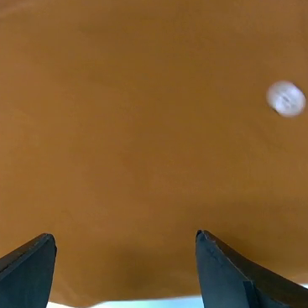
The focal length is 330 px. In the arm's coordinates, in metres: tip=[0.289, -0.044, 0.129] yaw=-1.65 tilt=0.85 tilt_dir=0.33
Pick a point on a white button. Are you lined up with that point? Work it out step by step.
White button: at (284, 99)
Spot straight below the gripper: (176, 213)
Error right in the picture ≈ 0.063 m
Error up in the picture ≈ 0.067 m
Picture right, in the arm's axes = (cos(yaw), sin(yaw)) = (cos(-1.65), sin(-1.65)) = (-0.079, -0.997)
Picture up, in the arm's axes = (-sin(yaw), cos(yaw)) = (0.997, -0.079)
Move = error right × picture right + error up × picture up = 0.063 × (-0.079, -0.997) + 0.067 × (0.997, -0.079) = (0.062, -0.068) m
Target = tip + move = (0.289, -0.044) + (0.062, -0.068) = (0.351, -0.112) m
Length of the move = √(0.062² + (-0.068)²) = 0.092 m
Lined up (within 0.02 m)? 0.092 ≥ 0.02, so no
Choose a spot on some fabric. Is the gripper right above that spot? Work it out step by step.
Fabric: at (118, 118)
Spot straight below the gripper: (176, 213)
Error right in the picture ≈ -0.040 m
Error up in the picture ≈ 0.062 m
Picture right, in the arm's axes = (cos(yaw), sin(yaw)) = (cos(-1.65), sin(-1.65)) = (-0.079, -0.997)
Picture up, in the arm's axes = (-sin(yaw), cos(yaw)) = (0.997, -0.079)
Move = error right × picture right + error up × picture up = -0.040 × (-0.079, -0.997) + 0.062 × (0.997, -0.079) = (0.065, 0.035) m
Target = tip + move = (0.289, -0.044) + (0.065, 0.035) = (0.354, -0.009) m
Length of the move = √(0.065² + 0.035²) = 0.074 m
Lined up (within 0.02 m)? 0.074 ≥ 0.02, so no
